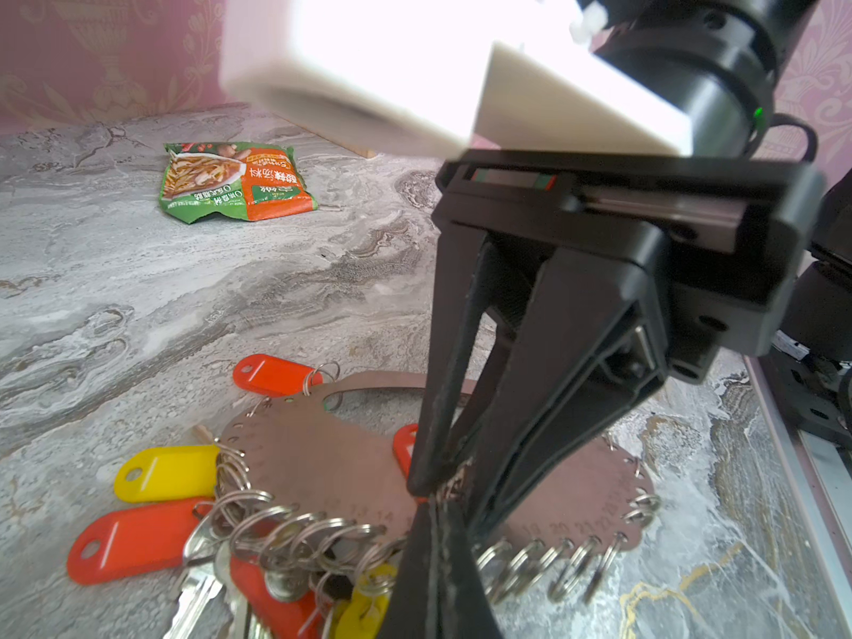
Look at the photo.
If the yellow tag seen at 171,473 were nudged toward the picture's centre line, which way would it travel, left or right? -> right
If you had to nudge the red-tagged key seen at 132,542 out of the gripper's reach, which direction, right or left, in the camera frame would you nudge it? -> left
